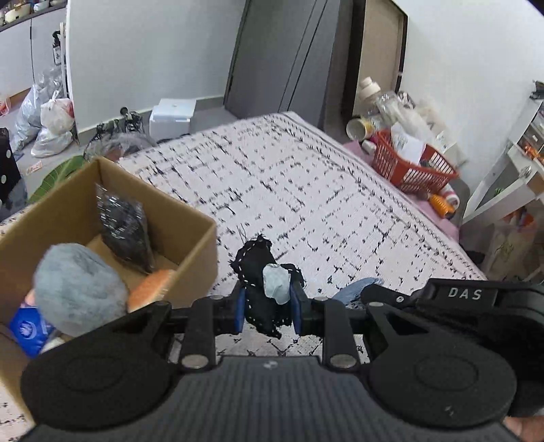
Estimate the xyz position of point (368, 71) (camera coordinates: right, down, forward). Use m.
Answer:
(0.266, -0.420, 0.553)

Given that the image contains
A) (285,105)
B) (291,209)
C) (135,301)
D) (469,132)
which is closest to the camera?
(135,301)

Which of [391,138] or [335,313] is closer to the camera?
[335,313]

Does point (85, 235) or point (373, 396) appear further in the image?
point (85, 235)

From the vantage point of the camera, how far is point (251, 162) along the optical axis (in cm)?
37.5

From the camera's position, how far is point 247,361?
61 millimetres

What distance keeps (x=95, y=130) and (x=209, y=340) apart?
1.31m

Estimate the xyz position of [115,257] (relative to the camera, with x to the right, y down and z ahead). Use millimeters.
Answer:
(-164, 32, 233)

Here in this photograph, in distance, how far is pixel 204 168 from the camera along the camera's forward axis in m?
0.35

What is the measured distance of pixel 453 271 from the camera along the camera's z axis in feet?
1.08

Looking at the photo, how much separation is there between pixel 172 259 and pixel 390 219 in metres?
0.32

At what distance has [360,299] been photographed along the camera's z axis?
17.2 cm

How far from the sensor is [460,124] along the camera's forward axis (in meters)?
0.62

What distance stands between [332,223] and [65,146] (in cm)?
125.6

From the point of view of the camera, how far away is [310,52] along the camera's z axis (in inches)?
35.73

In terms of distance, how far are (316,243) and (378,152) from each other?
30.9cm

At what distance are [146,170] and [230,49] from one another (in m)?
1.26

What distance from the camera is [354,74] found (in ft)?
1.72

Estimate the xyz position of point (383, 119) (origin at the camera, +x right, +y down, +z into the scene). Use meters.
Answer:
(0.297, -0.280, 0.571)

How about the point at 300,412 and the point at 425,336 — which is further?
the point at 425,336

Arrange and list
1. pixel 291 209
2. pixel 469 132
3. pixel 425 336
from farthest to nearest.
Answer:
pixel 469 132
pixel 291 209
pixel 425 336

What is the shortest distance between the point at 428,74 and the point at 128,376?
0.99 m

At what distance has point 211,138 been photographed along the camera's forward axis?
1.275 feet
